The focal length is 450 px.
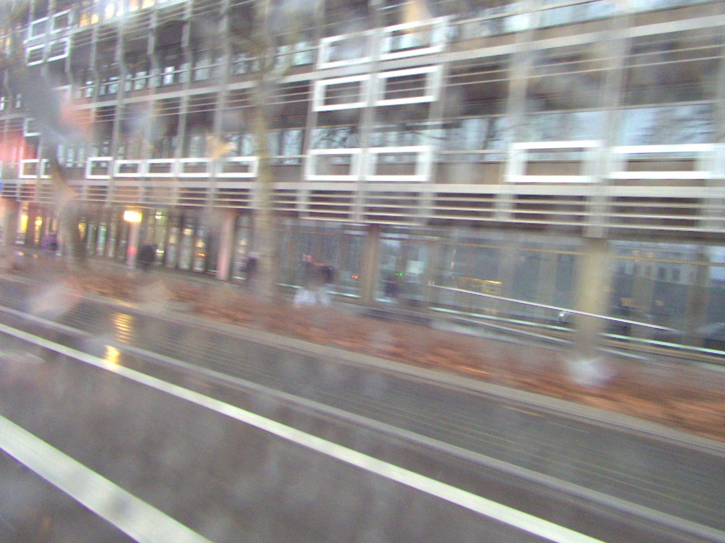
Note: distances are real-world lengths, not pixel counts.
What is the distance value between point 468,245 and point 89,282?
1324 centimetres

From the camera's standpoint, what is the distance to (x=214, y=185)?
19.4 m

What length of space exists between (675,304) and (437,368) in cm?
2049

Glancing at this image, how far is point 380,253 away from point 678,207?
9.07 metres

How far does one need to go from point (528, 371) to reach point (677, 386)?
7.22 feet

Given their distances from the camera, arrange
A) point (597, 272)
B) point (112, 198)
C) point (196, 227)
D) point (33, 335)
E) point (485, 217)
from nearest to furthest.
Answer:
point (33, 335) < point (597, 272) < point (485, 217) < point (112, 198) < point (196, 227)

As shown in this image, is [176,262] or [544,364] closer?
[544,364]

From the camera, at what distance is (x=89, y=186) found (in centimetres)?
2445

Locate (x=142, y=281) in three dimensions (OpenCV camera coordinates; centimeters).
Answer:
(-763, 34, 1581)

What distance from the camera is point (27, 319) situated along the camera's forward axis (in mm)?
8737

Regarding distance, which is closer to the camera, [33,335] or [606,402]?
[606,402]

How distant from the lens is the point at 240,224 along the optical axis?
67.9ft

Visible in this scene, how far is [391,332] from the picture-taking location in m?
9.86

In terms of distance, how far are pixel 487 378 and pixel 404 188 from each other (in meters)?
8.71

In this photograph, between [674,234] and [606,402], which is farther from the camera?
[674,234]

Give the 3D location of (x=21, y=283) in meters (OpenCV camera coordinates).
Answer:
(-11.73, 0.40, 15.91)

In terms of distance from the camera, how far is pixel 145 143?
24.6 m

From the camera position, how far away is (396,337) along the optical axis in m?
8.78

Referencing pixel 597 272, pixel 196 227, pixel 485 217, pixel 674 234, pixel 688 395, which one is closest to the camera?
pixel 688 395

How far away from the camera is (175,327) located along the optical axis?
943cm

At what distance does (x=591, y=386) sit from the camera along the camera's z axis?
22.2 feet

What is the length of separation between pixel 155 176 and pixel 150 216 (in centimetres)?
409

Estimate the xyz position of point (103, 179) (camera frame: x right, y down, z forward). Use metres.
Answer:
(-13.42, -4.57, 23.88)
